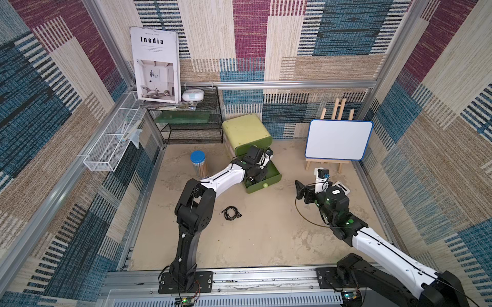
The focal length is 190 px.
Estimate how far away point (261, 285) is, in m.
0.75
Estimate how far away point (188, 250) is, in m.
0.59
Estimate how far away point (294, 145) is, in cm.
120.8
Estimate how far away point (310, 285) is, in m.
0.74
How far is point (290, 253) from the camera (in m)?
0.82
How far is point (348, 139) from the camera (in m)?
0.97
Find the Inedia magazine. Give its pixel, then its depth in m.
(155, 84), 0.823 m
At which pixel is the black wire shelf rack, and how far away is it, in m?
(198, 125), 1.171 m
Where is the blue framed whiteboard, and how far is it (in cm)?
(326, 139), 98.0 cm
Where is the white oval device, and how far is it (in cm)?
(190, 95), 88.2 cm
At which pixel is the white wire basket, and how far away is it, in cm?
(106, 153), 72.0 cm
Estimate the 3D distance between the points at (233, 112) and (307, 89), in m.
0.42
